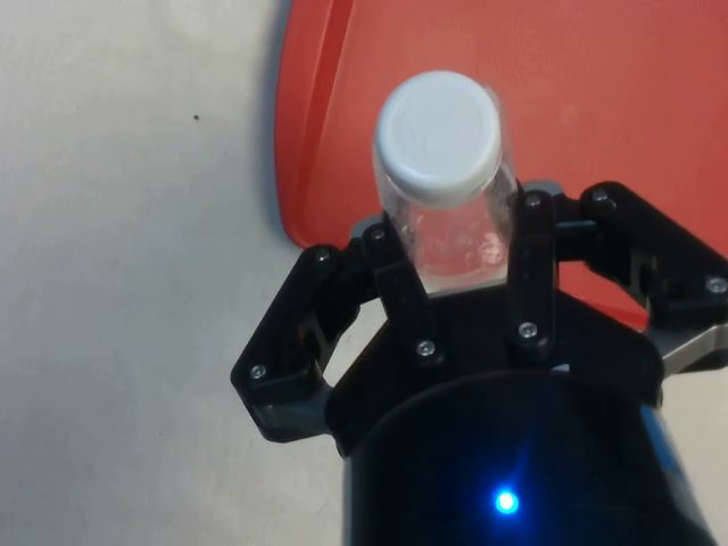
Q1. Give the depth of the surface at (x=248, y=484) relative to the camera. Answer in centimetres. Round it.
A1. I'd say 48 centimetres.

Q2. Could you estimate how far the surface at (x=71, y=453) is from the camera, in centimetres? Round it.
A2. It's 46 centimetres away.

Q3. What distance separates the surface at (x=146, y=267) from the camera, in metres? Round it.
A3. The camera is 0.44 metres from the surface at (x=146, y=267).

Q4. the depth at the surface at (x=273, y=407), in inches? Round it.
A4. Depth: 6 inches.

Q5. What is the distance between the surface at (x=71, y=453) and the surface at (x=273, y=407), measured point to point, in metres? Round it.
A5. It comes to 0.35 metres.

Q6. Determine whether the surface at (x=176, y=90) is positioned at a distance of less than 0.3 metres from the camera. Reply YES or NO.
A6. NO.

